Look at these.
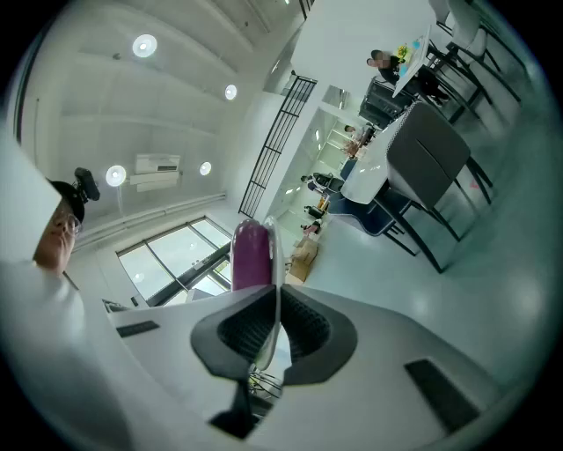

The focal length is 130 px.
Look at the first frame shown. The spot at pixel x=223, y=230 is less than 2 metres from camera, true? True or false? False.
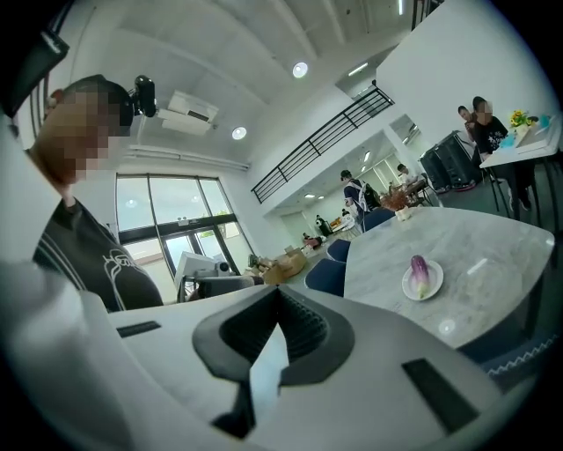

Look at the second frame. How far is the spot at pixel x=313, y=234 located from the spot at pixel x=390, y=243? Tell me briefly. About 7.15 metres, straight-line.
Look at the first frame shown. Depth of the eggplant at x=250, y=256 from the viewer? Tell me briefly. Depth: 0.14 metres.
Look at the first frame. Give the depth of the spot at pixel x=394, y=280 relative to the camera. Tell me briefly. It's roughly 1.20 metres from the lens.
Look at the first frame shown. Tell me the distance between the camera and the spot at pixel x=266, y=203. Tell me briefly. Looks like 5.59 metres.
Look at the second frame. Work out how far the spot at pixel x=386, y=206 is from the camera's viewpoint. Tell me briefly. 0.83 metres or so.
